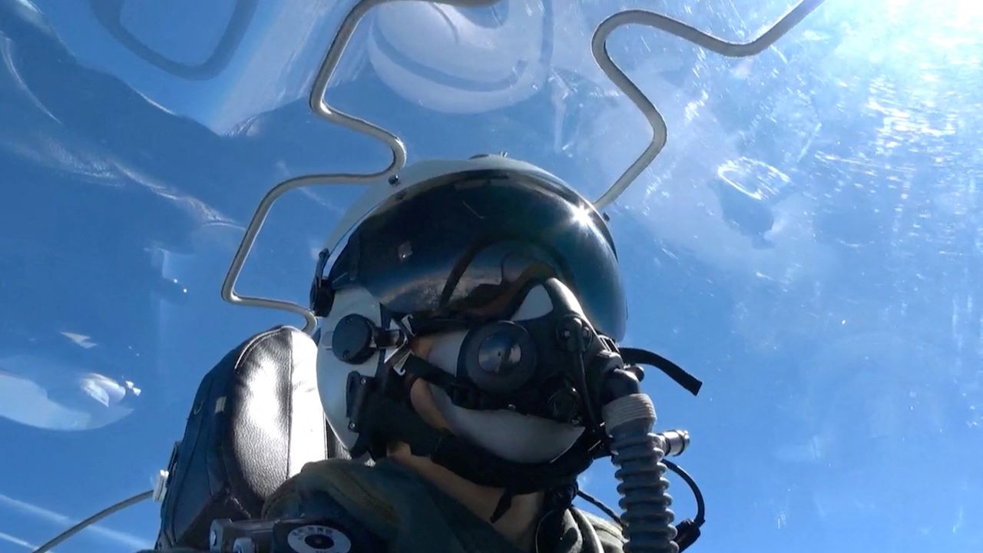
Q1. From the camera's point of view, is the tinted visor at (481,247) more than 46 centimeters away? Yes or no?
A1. yes

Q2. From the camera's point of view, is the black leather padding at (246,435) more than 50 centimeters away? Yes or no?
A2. yes

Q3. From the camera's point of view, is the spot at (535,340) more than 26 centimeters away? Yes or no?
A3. yes

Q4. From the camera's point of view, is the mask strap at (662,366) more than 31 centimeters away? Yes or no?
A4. yes

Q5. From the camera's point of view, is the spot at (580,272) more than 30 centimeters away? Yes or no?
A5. yes

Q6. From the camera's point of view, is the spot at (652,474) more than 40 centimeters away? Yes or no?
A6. yes

